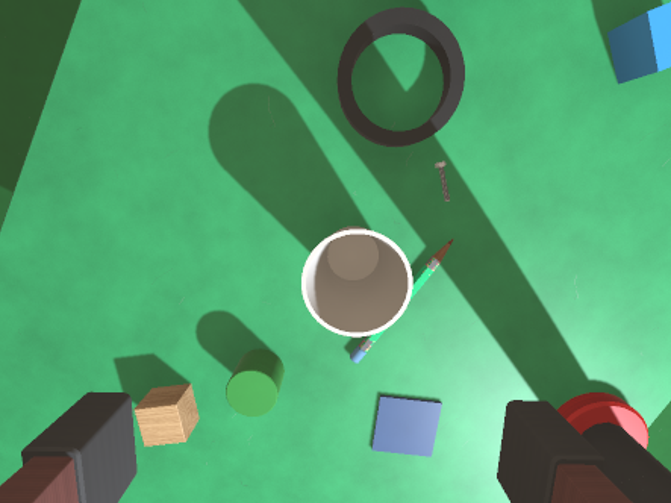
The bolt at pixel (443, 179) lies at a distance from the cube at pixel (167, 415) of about 12.6 in.
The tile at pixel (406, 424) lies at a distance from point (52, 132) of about 16.4 in.
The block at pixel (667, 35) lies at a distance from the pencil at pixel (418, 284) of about 9.8 in.
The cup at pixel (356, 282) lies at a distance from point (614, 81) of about 10.5 in.
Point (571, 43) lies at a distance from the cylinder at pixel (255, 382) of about 15.0 in.
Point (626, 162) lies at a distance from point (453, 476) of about 13.3 in.
